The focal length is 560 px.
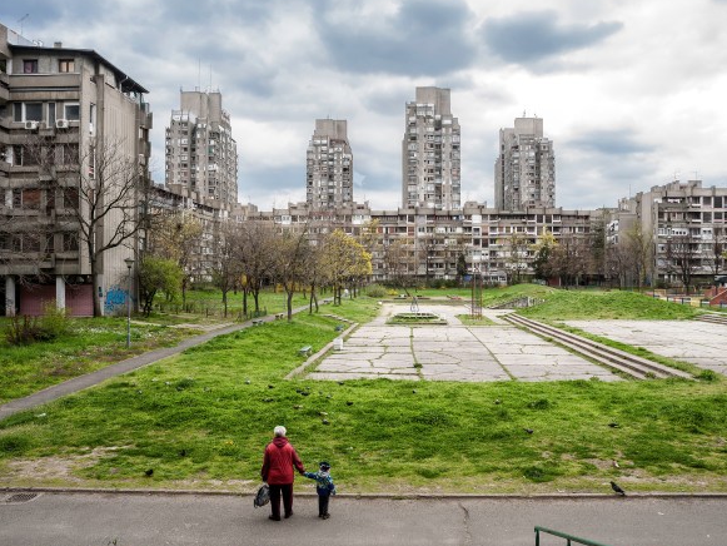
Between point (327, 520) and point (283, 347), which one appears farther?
point (283, 347)

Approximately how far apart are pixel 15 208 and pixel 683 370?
38.7m

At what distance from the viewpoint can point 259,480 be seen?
9905 millimetres

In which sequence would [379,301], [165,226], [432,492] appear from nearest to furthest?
[432,492] < [165,226] < [379,301]

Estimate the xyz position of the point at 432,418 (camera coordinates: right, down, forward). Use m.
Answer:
(1.64, 3.43, 13.01)

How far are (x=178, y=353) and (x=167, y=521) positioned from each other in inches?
657

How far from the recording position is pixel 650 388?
1668 centimetres

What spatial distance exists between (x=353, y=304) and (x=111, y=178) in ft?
84.7

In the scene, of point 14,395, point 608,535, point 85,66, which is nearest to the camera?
point 608,535

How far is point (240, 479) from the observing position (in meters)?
10.0

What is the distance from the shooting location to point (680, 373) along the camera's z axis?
18.8 metres

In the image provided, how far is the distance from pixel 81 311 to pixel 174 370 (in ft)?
80.6

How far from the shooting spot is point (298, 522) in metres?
8.25

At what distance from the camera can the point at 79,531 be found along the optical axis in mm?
8130

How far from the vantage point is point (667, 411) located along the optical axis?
13496 millimetres

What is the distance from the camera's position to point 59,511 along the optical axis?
8.86m

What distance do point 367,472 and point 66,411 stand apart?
8.70 m

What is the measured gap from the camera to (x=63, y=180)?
126ft

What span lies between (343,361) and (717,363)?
49.8ft

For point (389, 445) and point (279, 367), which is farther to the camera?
point (279, 367)

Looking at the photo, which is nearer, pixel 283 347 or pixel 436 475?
pixel 436 475

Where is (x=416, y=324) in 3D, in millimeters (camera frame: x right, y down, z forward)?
(4035, 3937, 41912)

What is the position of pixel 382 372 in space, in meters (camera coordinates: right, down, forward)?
(0.72, 3.62, 20.27)
